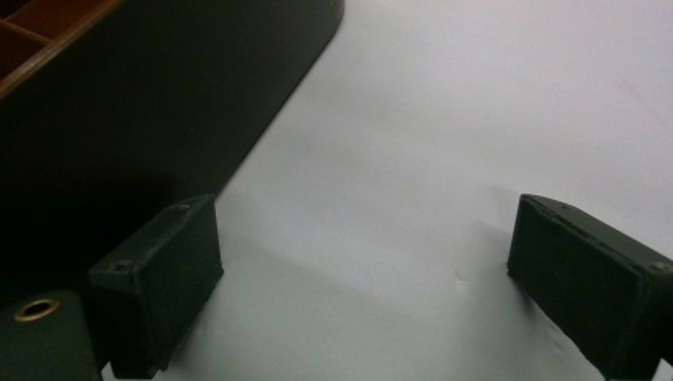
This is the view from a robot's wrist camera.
### At what distance from the camera does the surface at [561, 210] appear?
8.5 cm

### Checking: how far is the surface at [572, 313] from my camera right now?
7.7 cm

### How far is the surface at [149, 227] from the surface at [572, 313]?
9.7 cm

### What is the true 3D distance from the surface at [561, 210] to the surface at [116, 81]?
11.7 cm

### Are the camera and the surface at [127, 103] separated by more than 6 cm?
yes

### For this image, determine the depth of the surface at [316, 129].
16.1 cm

